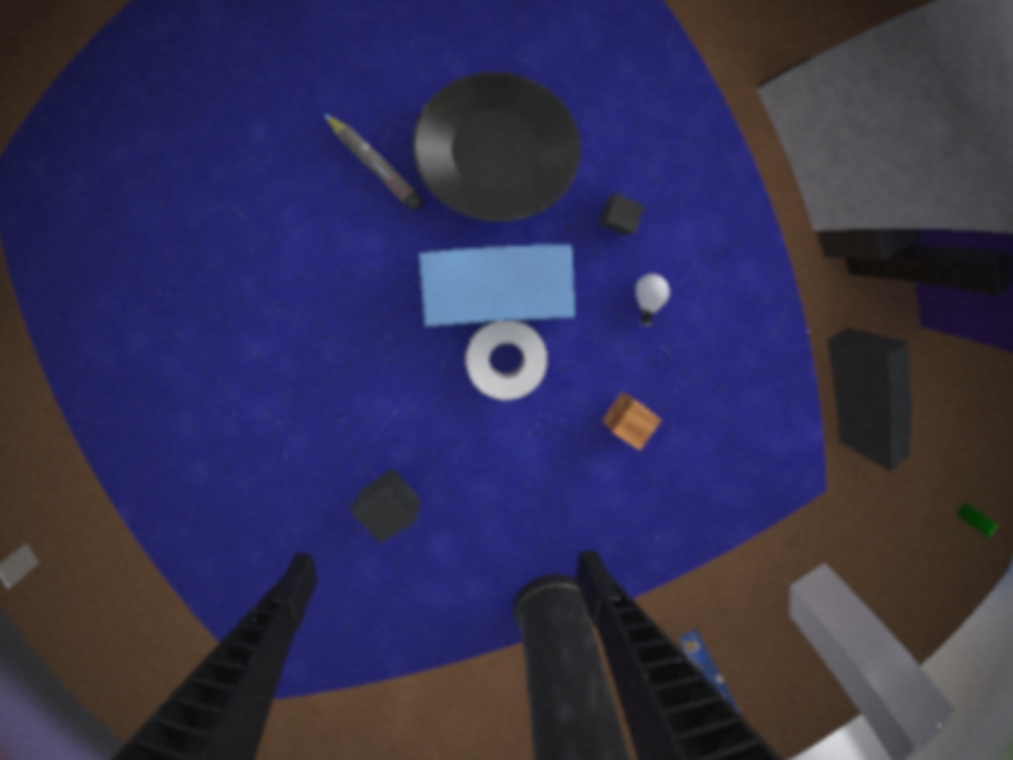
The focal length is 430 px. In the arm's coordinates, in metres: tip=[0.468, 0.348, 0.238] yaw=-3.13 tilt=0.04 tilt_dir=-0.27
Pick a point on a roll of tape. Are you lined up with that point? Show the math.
Roll of tape: pixel (514, 378)
Where the gripper would land: (461, 399)
Error right in the picture ≈ 0.046 m
Error up in the picture ≈ 0.023 m
Picture right, in the arm's axes = (cos(yaw), sin(yaw)) = (cos(-3.13), sin(-3.13)) = (-1.000, -0.012)
Picture up, in the arm's axes = (-sin(yaw), cos(yaw)) = (0.012, -1.000)
Move = error right × picture right + error up × picture up = 0.046 × (-1.000, -0.012) + 0.023 × (0.012, -1.000) = (-0.046, -0.024) m
New position = tip + move = (0.468, 0.348) + (-0.046, -0.024) = (0.422, 0.324) m
Distance to move = √((-0.046)² + (-0.024)²) = 0.052 m
Lined up (within 0.02 m)? 0.052 ≥ 0.02, so no
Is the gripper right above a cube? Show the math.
Cube: pixel (385, 505)
Where the gripper would land: (461, 399)
Error right in the picture ≈ -0.069 m
Error up in the picture ≈ -0.088 m
Picture right, in the arm's axes = (cos(yaw), sin(yaw)) = (cos(-3.13), sin(-3.13)) = (-1.000, -0.012)
Picture up, in the arm's axes = (-sin(yaw), cos(yaw)) = (0.012, -1.000)
Move = error right × picture right + error up × picture up = -0.069 × (-1.000, -0.012) + (-0.088) × (0.012, -1.000) = (0.068, 0.089) m
New position = tip + move = (0.468, 0.348) + (0.068, 0.089) = (0.536, 0.437) m
Distance to move = √(0.068² + 0.089²) = 0.112 m
Lined up (within 0.02 m)? 0.112 ≥ 0.02, so no
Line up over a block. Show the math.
Block: pixel (498, 283)
Where the gripper would land: (461, 399)
Error right in the picture ≈ 0.030 m
Error up in the picture ≈ 0.106 m
Picture right, in the arm's axes = (cos(yaw), sin(yaw)) = (cos(-3.13), sin(-3.13)) = (-1.000, -0.012)
Picture up, in the arm's axes = (-sin(yaw), cos(yaw)) = (0.012, -1.000)
Move = error right × picture right + error up × picture up = 0.030 × (-1.000, -0.012) + 0.106 × (0.012, -1.000) = (-0.029, -0.106) m
New position = tip + move = (0.468, 0.348) + (-0.029, -0.106) = (0.439, 0.242) m
Distance to move = √((-0.029)² + (-0.106)²) = 0.110 m
Lined up before the move (within 0.02 m)? 0.110 ≥ 0.02, so no
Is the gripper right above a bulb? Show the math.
Bulb: pixel (650, 297)
Where the gripper would land: (461, 399)
Error right in the picture ≈ 0.163 m
Error up in the picture ≈ 0.100 m
Picture right, in the arm's axes = (cos(yaw), sin(yaw)) = (cos(-3.13), sin(-3.13)) = (-1.000, -0.012)
Picture up, in the arm's axes = (-sin(yaw), cos(yaw)) = (0.012, -1.000)
Move = error right × picture right + error up × picture up = 0.163 × (-1.000, -0.012) + 0.100 × (0.012, -1.000) = (-0.162, -0.102) m
New position = tip + move = (0.468, 0.348) + (-0.162, -0.102) = (0.306, 0.246) m
Distance to move = √((-0.162)² + (-0.102)²) = 0.191 m
Lined up (within 0.02 m)? 0.191 ≥ 0.02, so no
